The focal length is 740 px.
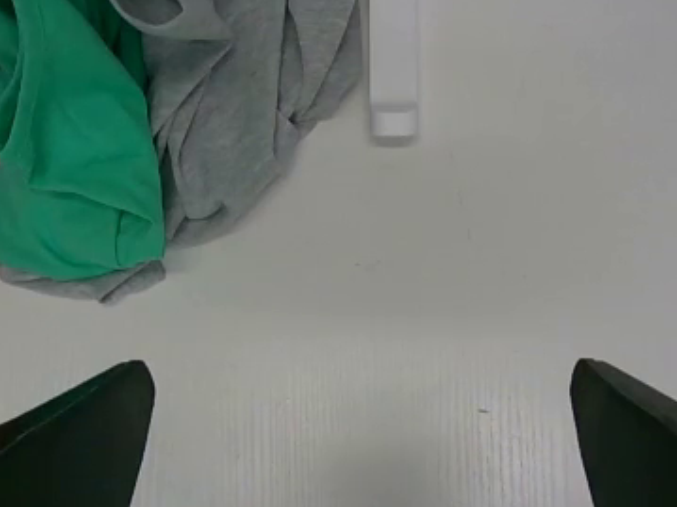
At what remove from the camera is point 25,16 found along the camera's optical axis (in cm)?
32.4

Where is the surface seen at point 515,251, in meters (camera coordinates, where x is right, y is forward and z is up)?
(0.106, 0.438, 0.001)

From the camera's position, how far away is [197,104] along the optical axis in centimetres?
43.0

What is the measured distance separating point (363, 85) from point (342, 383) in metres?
0.187

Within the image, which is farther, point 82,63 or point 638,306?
point 638,306

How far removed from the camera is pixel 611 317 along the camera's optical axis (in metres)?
0.424

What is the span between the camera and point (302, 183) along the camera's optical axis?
457 mm

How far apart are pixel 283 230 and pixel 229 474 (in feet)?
0.480

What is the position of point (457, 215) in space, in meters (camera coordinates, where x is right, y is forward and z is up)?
(0.072, 0.446, 0.022)

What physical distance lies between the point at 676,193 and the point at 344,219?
20.3cm

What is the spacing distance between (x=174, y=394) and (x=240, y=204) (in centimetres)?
11.7

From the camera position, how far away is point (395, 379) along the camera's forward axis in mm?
423

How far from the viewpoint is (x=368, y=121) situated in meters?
0.465

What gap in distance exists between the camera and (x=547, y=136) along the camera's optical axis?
45.6 centimetres

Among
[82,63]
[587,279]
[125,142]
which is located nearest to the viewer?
[82,63]

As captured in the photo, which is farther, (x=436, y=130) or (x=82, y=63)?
(x=436, y=130)

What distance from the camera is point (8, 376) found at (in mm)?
436

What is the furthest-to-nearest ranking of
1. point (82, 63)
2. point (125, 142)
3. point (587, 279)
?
point (587, 279), point (125, 142), point (82, 63)

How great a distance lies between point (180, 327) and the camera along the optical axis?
0.438 m

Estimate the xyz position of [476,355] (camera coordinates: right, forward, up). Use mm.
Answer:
(80, 423, -59)

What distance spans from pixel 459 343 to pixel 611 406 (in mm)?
302

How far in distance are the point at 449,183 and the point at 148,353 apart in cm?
20.7
